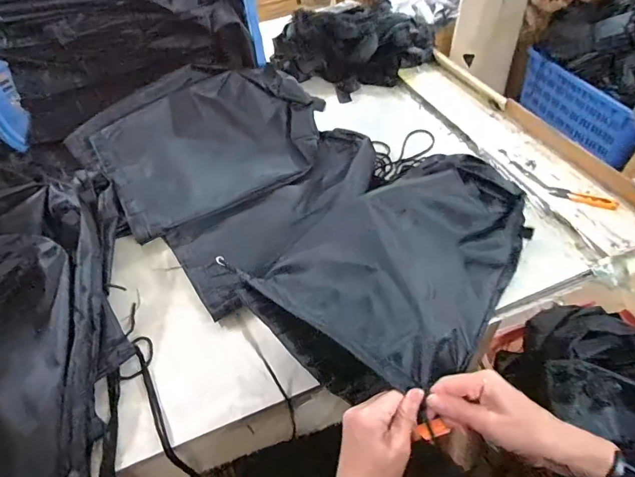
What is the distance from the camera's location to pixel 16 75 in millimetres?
868

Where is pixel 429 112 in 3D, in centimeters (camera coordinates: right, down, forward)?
(24.6, -27.5, 87.0)

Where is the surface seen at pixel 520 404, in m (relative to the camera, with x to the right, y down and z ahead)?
(0.182, 0.149, 0.356)

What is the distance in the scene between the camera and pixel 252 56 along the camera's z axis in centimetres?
78.9

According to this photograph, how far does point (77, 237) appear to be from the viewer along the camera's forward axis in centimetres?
57.6

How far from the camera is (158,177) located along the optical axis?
75.7cm

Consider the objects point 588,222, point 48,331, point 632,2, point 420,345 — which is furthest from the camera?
point 632,2

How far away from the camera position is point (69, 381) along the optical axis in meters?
0.482

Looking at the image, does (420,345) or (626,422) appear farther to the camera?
(626,422)

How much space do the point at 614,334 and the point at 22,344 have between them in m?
1.054

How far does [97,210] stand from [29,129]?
0.391m

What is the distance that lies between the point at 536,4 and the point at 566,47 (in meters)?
0.234

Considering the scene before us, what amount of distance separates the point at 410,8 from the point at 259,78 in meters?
1.344

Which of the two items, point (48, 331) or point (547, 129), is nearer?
point (48, 331)

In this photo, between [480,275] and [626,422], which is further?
[626,422]

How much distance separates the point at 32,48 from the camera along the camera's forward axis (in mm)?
810

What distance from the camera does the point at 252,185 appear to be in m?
0.751

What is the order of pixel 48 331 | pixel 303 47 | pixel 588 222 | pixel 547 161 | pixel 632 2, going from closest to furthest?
pixel 48 331 → pixel 588 222 → pixel 547 161 → pixel 303 47 → pixel 632 2

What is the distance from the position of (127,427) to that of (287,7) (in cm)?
265.6

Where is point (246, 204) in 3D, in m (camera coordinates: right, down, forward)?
(-0.129, -0.062, 0.722)

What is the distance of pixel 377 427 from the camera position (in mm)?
355

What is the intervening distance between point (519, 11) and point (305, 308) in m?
1.819
